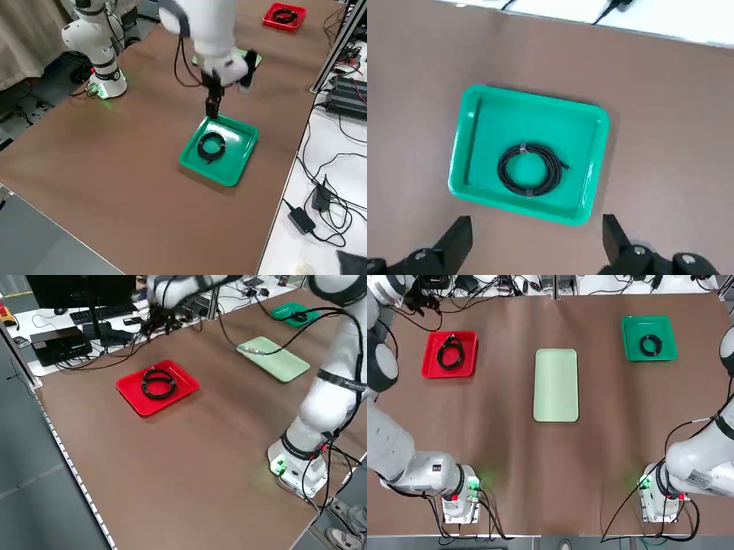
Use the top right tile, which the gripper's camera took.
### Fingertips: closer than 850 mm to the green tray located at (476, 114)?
Yes.

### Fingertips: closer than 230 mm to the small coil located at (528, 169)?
No.

